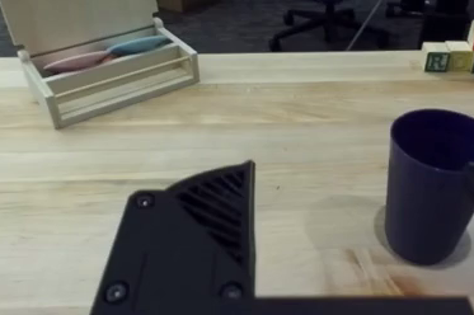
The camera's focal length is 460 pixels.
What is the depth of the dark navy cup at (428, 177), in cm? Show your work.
Actual size: about 11.8 cm
Edges: (391, 247), (462, 114)
Size in pixels = sqrt((462 - 391)^2 + (247 - 114)^2) = 151 px
Depth = focal length * actual size / size in pixels = 460 * 11.8 / 151 = 35.9 cm
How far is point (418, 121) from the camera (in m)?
0.354
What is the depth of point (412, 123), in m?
0.354
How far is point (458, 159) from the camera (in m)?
0.358
